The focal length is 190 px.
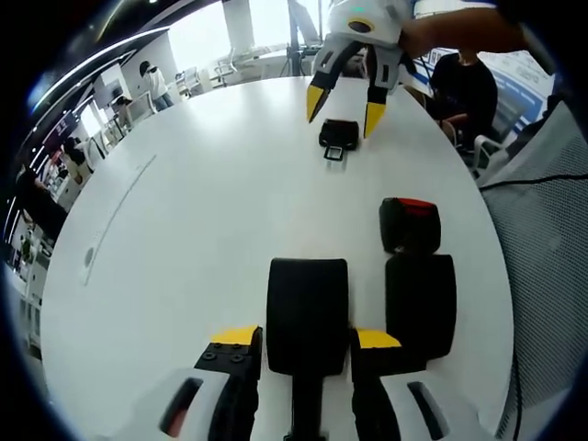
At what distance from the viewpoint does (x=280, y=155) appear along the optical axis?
0.23 metres

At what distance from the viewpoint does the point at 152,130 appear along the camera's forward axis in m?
0.38

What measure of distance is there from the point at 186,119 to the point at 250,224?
0.42 m

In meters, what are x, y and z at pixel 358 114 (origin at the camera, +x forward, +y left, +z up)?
(0.288, -0.097, 0.214)

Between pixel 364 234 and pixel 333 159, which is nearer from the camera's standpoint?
pixel 364 234

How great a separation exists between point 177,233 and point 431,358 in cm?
24.9

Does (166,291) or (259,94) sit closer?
(166,291)

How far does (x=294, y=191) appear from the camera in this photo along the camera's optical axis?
7.62 inches

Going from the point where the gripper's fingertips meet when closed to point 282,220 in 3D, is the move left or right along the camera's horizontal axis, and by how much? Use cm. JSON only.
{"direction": "left", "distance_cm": 2.3}

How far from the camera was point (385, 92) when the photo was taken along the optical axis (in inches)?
6.64

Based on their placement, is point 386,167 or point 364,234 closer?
point 364,234

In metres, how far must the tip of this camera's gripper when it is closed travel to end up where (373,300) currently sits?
0.05

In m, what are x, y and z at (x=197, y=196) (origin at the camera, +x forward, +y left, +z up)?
(0.202, 0.124, 0.046)

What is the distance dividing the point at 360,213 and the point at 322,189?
0.05 metres

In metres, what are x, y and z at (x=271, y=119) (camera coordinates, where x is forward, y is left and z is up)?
(0.287, 0.055, 0.197)

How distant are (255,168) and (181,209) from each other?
101mm

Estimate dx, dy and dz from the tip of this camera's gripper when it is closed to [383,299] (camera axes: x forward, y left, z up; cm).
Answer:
(1.9, -5.7, 1.0)

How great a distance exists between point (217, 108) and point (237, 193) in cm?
34.7

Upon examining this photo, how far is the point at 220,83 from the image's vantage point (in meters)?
2.32

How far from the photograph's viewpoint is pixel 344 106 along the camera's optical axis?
0.31 meters

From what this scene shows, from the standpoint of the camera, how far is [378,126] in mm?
263

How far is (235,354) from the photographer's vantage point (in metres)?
0.07

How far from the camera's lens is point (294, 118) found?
0.28 metres

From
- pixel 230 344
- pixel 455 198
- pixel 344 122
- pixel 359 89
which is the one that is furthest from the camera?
pixel 359 89

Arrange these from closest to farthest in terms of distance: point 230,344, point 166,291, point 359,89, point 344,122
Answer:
point 230,344 < point 166,291 < point 344,122 < point 359,89

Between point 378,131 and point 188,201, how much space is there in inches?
11.06

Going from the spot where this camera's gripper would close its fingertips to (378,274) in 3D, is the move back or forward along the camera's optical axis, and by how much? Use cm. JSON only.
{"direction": "forward", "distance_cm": 2.9}
